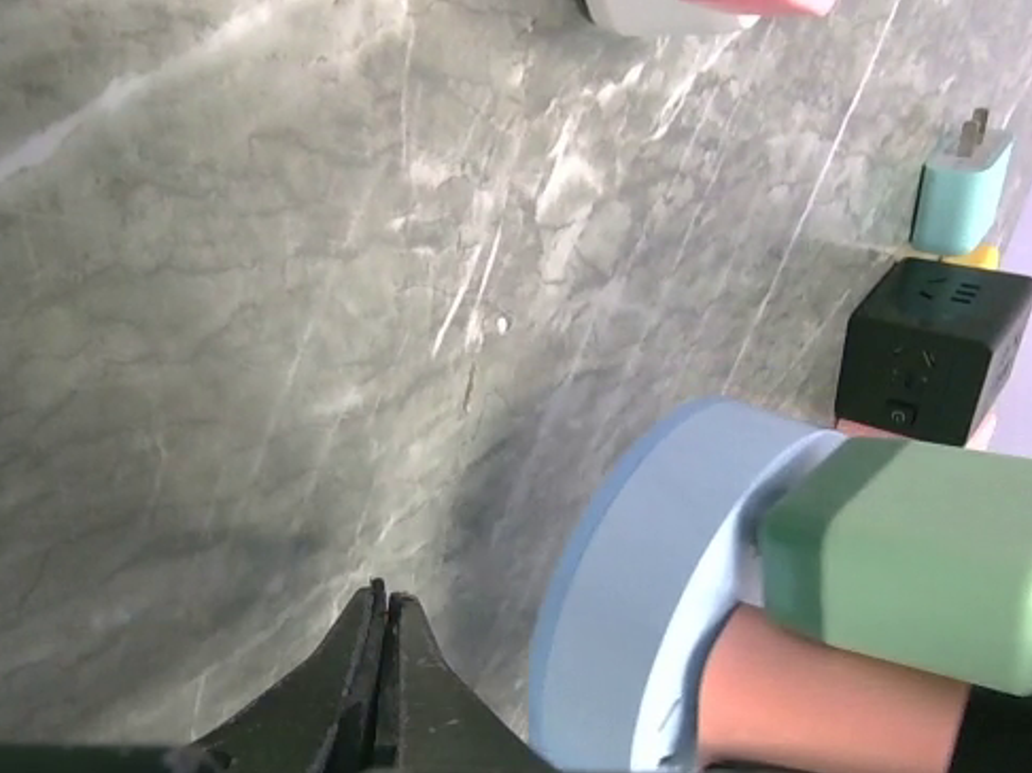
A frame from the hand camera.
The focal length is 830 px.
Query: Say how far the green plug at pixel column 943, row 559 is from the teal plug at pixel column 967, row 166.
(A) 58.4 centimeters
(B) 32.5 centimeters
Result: B
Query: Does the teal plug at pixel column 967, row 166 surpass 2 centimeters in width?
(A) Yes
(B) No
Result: A
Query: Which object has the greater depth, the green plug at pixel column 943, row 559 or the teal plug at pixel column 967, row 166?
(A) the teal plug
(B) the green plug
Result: A
